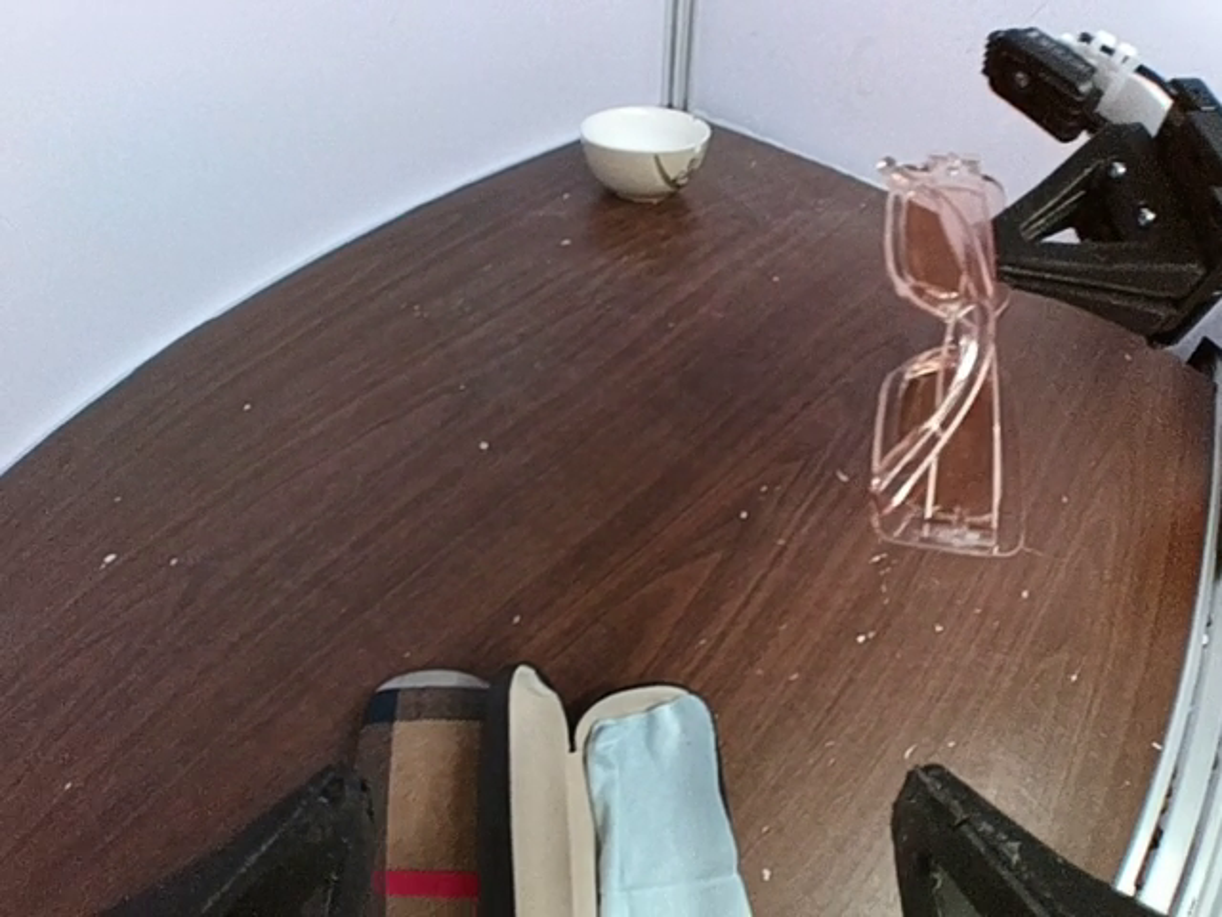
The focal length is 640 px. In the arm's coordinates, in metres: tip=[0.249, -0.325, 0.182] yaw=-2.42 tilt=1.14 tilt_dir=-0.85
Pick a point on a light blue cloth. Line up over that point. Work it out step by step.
Light blue cloth: pixel (669, 854)
Going straight down, the gripper lands at: (627, 887)
Error right in the picture ≈ 0.016 m
Error up in the picture ≈ 0.014 m
Picture right, in the arm's axes = (cos(yaw), sin(yaw)) = (cos(-2.42), sin(-2.42)) = (-0.751, -0.661)
Picture up, in the arm's axes = (-sin(yaw), cos(yaw)) = (0.661, -0.751)
Move = error right × picture right + error up × picture up = 0.016 × (-0.751, -0.661) + 0.014 × (0.661, -0.751) = (-0.003, -0.021) m
Goal = tip + move = (0.249, -0.325) + (-0.003, -0.021) = (0.246, -0.346) m
Length of the move = √((-0.003)² + (-0.021)²) = 0.021 m
Lined up to begin with (within 0.02 m)? 0.021 ≥ 0.02, so no
